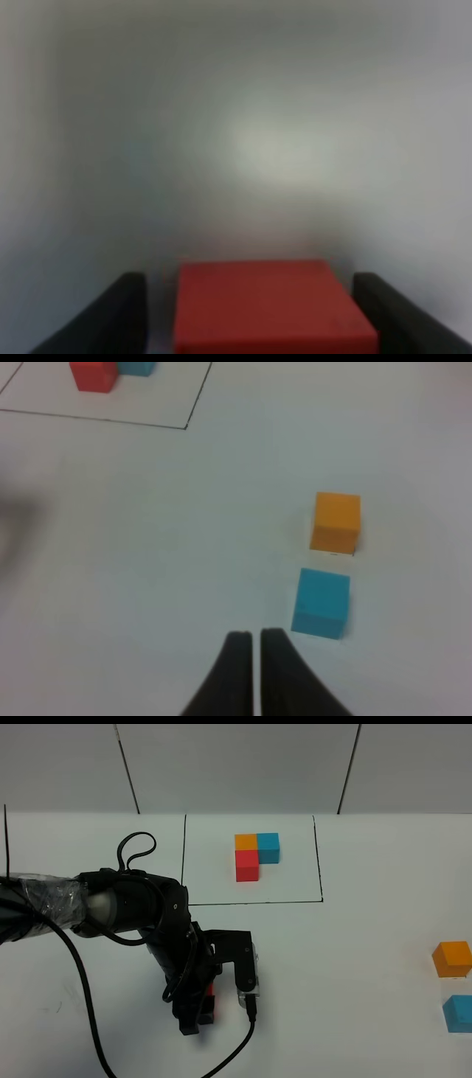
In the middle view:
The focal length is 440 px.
**camera to the loose cyan cube at [321, 602] distance pls
Reply in plain English.**
The camera is 35.2 centimeters from the loose cyan cube at [321, 602].

**What is the lateral distance, with direction, from the gripper tips to the loose orange cube at [337, 520]? Reply in plain English.**
8.8 centimeters to the right, more or less.

**So is the loose cyan cube at [321, 602] left of the fingers, or right of them? Reply in plain English.**
It's right for the loose cyan cube at [321, 602].

**How far away along the pointing direction is the loose orange cube at [337, 520] from the gripper fingertips? Reply in plain English.**
Something like 27.4 centimeters.

